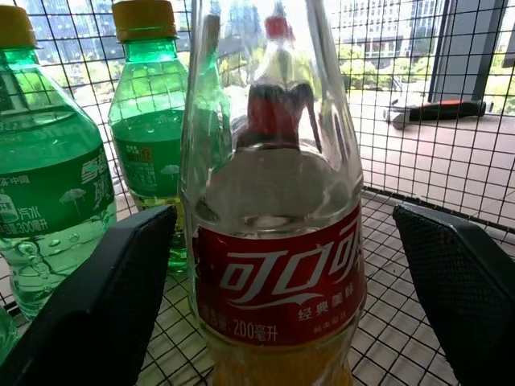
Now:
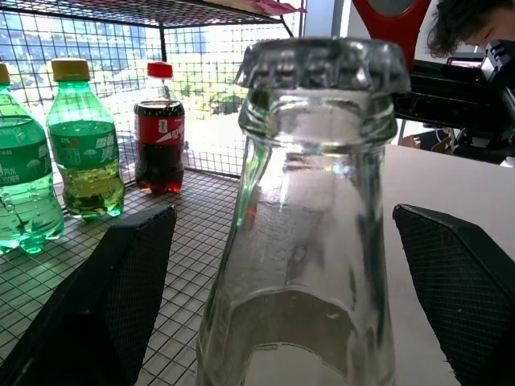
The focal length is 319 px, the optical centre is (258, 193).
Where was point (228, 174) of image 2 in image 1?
[379, 191]
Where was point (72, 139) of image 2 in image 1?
[143, 148]
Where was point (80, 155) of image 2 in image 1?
[156, 175]
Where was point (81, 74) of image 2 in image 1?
[160, 26]
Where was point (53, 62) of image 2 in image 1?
[116, 10]
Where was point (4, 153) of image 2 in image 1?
[15, 180]
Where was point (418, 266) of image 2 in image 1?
on the gripper
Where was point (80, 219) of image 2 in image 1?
hidden
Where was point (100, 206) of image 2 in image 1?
hidden
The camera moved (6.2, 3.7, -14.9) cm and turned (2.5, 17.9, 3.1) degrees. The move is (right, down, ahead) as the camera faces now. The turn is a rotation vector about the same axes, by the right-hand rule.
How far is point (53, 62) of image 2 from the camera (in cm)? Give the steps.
Same point in image 1: (116, 10)
Lens distortion: small
With the camera's turn undone = (116, 10) rotated by (-2.5, -17.9, -3.1) degrees = (-34, 1)
Shift in x = -34 - 53 = -87 px
Pixels from centre = -34 - 258 = -292 px
Depth = (focal length · move right - pixels from centre · move ahead) / shift = (319 · 6.2 - (-292) · (-14.9)) / (-87) = (1977.8 - 4350.8) / (-87) = -2373 / (-87) = 27.3 cm
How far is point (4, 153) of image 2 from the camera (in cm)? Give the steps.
Same point in image 1: (15, 180)
Lens distortion: too large to triangulate
Depth ≈ 24.2 cm
